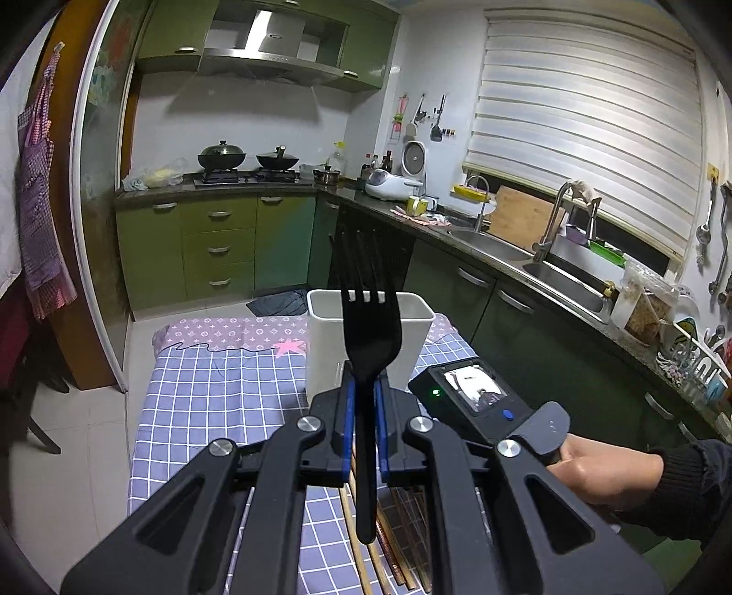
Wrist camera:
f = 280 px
* **straight-line distance the black plastic fork at 369,330 to the point at 158,460:** 32.7 centimeters
* **excess range of the point at 361,156 relative to the white utensil holder at 329,348:** 172.8 centimeters
* **camera proximity the black plastic fork at 369,330 vs the point at 331,446:** the point at 331,446
* **3D distance between the white utensil holder at 329,348 and the point at 311,350:** 2.1 centimeters
* **the point at 543,166 distance from lens:** 112.9 centimeters
* **the point at 311,350 distance from lens:** 30.8 centimeters
